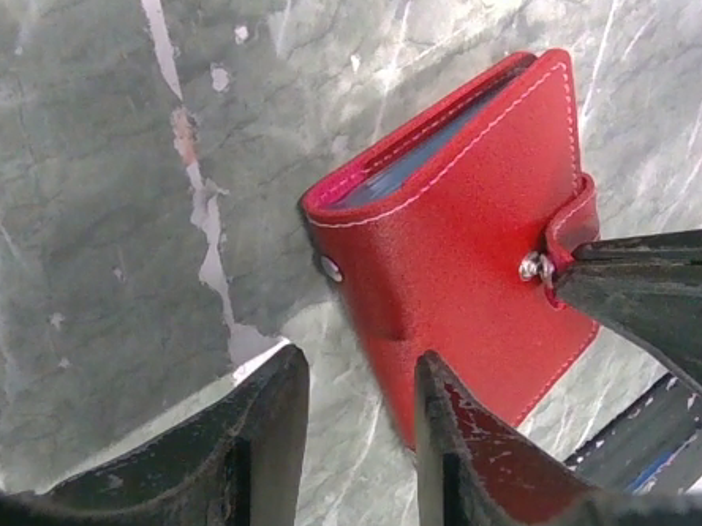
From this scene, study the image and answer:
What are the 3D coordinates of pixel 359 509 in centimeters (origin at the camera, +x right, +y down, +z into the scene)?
(0.3, 7.5, 20.5)

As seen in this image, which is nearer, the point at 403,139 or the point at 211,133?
the point at 211,133

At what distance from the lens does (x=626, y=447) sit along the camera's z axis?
32.4 cm

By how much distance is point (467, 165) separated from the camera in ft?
0.485

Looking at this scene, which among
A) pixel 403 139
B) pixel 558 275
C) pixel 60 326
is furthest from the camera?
pixel 558 275

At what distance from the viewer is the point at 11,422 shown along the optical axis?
126 millimetres

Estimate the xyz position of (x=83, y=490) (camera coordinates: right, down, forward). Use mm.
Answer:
(-29, 24, 74)

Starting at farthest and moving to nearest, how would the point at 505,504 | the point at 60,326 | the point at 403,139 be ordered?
the point at 403,139 > the point at 60,326 > the point at 505,504

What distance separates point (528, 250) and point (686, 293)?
0.042 m

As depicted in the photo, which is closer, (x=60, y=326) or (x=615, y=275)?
(x=60, y=326)

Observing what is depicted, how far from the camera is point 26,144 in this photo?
0.110m

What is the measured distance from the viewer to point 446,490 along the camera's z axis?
3.14 inches

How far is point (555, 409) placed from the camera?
0.260 metres

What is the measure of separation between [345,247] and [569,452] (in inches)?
7.49

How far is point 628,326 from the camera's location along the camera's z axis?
16.6cm

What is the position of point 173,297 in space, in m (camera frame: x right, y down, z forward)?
(-0.035, 0.007, 0.137)

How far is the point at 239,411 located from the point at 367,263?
0.051 meters

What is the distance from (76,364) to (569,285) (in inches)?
4.46

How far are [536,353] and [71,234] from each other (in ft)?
0.440

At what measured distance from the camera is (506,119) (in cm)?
15.2

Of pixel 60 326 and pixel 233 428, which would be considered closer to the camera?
pixel 233 428

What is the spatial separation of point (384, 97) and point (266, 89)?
3.0 centimetres

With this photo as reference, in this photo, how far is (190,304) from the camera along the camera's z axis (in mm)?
140
